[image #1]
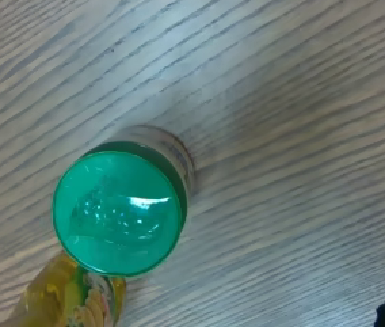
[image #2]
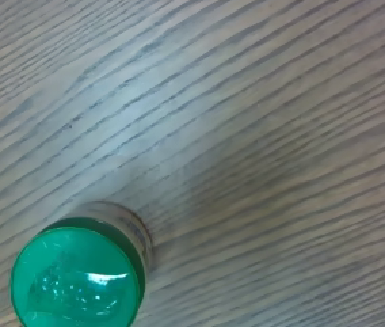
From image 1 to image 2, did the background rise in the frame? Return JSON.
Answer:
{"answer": "no"}
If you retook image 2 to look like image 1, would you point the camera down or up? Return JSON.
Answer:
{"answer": "down"}
